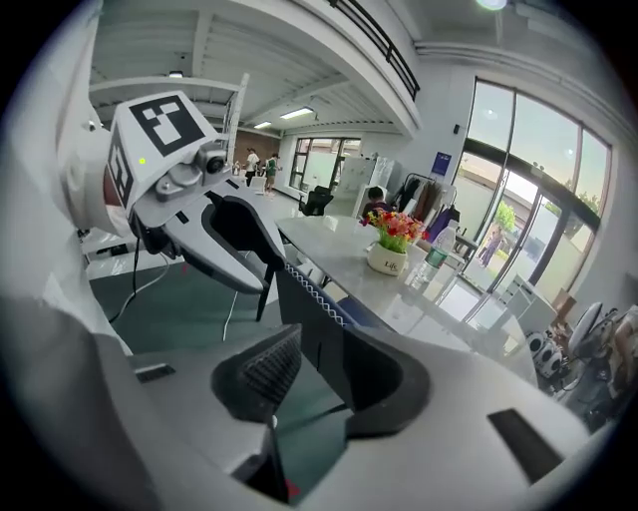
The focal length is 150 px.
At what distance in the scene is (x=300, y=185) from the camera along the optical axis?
552.6 centimetres

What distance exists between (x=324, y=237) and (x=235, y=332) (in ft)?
2.806

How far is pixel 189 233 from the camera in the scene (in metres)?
0.094

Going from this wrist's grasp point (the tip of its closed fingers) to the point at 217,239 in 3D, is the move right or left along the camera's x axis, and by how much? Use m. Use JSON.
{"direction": "left", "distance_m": 0.074}

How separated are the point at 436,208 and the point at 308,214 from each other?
2.637 metres

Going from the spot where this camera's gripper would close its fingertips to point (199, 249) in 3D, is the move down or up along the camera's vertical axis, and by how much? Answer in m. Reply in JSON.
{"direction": "up", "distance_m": 0.055}

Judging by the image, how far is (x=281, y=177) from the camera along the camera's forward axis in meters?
5.971

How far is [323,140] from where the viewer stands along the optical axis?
470.1cm

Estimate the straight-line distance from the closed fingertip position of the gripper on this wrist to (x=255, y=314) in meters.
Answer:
1.099

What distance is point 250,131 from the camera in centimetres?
470.6

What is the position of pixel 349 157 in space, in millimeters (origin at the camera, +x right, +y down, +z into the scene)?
(816, -2553, 3661)

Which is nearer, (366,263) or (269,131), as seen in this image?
(366,263)

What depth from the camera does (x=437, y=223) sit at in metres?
2.385

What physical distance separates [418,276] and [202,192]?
2.077 feet

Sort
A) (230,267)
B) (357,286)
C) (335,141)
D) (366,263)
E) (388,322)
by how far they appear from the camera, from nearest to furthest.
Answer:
(230,267) < (388,322) < (357,286) < (366,263) < (335,141)

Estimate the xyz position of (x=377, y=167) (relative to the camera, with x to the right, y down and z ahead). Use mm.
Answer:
(1373, -1992, 3170)

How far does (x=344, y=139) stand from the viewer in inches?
165.02

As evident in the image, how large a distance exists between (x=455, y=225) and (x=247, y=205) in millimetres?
584

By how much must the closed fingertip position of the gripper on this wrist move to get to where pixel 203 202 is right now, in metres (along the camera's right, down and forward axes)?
(-0.096, -0.097, 0.005)

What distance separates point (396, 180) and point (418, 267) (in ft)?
11.143

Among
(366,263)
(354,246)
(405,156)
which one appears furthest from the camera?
(405,156)

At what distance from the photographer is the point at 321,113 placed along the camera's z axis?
3327mm

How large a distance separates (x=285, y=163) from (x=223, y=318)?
6437 millimetres

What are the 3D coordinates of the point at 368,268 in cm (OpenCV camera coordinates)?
(15.9, 5.7, 47.3)

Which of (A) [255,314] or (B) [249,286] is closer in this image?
(B) [249,286]

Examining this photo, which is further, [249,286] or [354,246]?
[354,246]

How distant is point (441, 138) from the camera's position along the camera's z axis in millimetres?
2203
